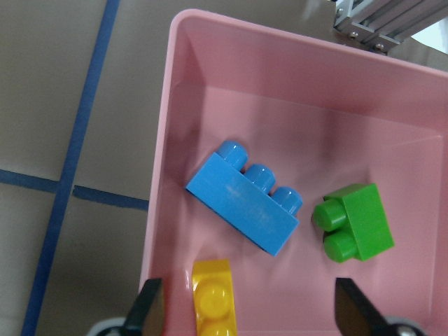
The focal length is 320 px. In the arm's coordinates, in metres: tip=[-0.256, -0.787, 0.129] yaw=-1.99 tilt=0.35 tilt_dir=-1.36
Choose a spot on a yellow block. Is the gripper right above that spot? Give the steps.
Yellow block: pixel (212, 274)
Where the gripper would land: (199, 248)
Offset right in the image ≈ 0.002 m
Offset up in the image ≈ -0.015 m
Image right, in the arm's axes = (cos(yaw), sin(yaw)) = (cos(-1.99), sin(-1.99)) = (-0.407, -0.913)
Image up, in the arm's axes = (-sin(yaw), cos(yaw)) = (0.913, -0.407)
Move = offset right × image right + offset up × image up = 0.002 × (-0.407, -0.913) + (-0.015) × (0.913, -0.407) = (-0.015, 0.004) m
Target = tip + move = (-0.256, -0.787) + (-0.015, 0.004) = (-0.271, -0.783) m
Distance to move = √((-0.015)² + 0.004²) = 0.016 m
Lined up (within 0.02 m)? 0.016 < 0.02, so yes
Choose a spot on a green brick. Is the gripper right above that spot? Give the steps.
Green brick: pixel (352, 218)
Where the gripper would land: (199, 248)
Offset right in the image ≈ 0.131 m
Offset up in the image ≈ 0.022 m
Image right, in the arm's axes = (cos(yaw), sin(yaw)) = (cos(-1.99), sin(-1.99)) = (-0.407, -0.913)
Image up, in the arm's axes = (-sin(yaw), cos(yaw)) = (0.913, -0.407)
Move = offset right × image right + offset up × image up = 0.131 × (-0.407, -0.913) + 0.022 × (0.913, -0.407) = (-0.033, -0.129) m
Target = tip + move = (-0.256, -0.787) + (-0.033, -0.129) = (-0.289, -0.916) m
Distance to move = √((-0.033)² + (-0.129)²) = 0.133 m
Lined up (within 0.02 m)? 0.133 ≥ 0.02, so no
